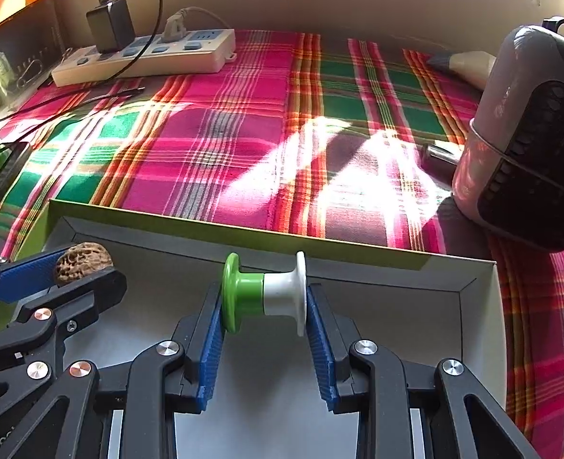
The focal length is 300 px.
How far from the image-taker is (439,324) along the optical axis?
5.17 inches

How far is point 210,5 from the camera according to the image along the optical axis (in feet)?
1.087

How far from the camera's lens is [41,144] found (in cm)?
21.3

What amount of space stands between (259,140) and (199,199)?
6.4 centimetres

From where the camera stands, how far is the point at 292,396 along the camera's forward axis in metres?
0.116

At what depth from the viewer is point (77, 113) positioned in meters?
0.237

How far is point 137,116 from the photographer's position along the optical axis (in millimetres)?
223

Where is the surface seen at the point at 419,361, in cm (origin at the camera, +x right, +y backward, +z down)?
(6.8, -12.2, 6.5)

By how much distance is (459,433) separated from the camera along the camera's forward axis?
4.6cm

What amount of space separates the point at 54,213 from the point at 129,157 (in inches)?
3.01

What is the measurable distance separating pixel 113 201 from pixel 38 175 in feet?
0.346

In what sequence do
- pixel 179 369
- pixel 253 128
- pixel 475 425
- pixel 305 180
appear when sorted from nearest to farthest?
pixel 475 425 < pixel 179 369 < pixel 305 180 < pixel 253 128

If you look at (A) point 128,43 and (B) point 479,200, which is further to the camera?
(A) point 128,43

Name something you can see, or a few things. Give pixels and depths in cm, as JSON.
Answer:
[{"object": "green-and-white spool", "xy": [265, 295], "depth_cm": 10.4}]

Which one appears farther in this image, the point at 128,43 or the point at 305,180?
the point at 128,43

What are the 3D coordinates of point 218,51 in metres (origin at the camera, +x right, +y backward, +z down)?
(-0.062, -0.253, -0.179)

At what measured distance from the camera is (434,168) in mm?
194

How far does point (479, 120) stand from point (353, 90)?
0.483ft
